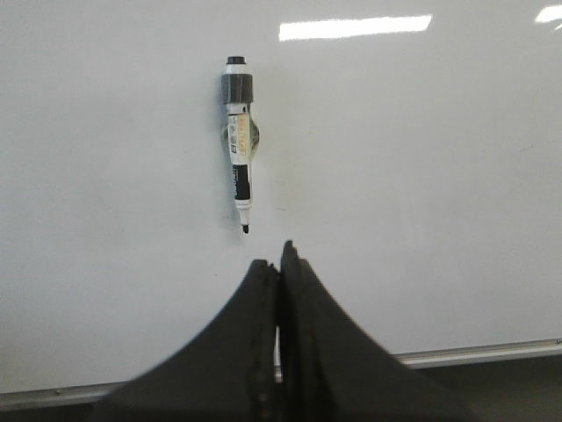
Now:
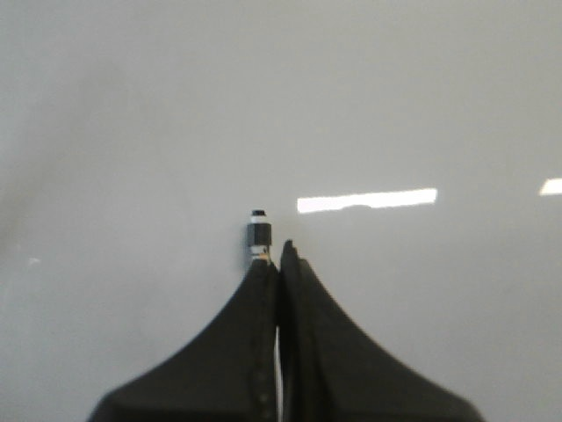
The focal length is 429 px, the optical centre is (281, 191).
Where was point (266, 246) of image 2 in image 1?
[246, 104]
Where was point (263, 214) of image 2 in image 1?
[242, 61]
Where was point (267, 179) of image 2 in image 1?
[246, 12]
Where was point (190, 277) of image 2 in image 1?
[156, 139]
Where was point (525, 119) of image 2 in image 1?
out of view
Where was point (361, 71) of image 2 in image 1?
out of view
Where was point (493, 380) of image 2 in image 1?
[489, 245]
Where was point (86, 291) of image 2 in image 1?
[29, 154]
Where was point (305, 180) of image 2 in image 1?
[296, 14]
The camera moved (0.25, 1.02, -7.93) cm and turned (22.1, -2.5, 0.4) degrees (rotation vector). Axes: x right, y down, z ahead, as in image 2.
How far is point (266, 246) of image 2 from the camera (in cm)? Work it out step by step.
Match in image 1: (246, 104)
Lens distortion: small
With the camera's turn undone = (246, 104) rotated by (-22.1, 2.5, -0.4) degrees = (265, 272)
Disparity in y = 272 - 246 = 26 px
Pixels from centre = 272 - 191 = 81 px
Depth = (focal length · move down - pixels from centre · move ahead) / disparity = (429 · 1.02 - 81 · (-7.93)) / 26 = (437.58 - (-642.33)) / 26 = 1079.91 / 26 = 41.5 cm
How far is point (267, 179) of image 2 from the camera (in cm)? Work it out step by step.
Match in image 1: (246, 12)
Lens distortion: small
With the camera's turn undone = (246, 12) rotated by (-22.1, 2.5, -0.4) degrees = (266, 187)
Disparity in y = 187 - 179 = 8 px, too small to triangulate
Estimated depth ≈ 44.0 cm
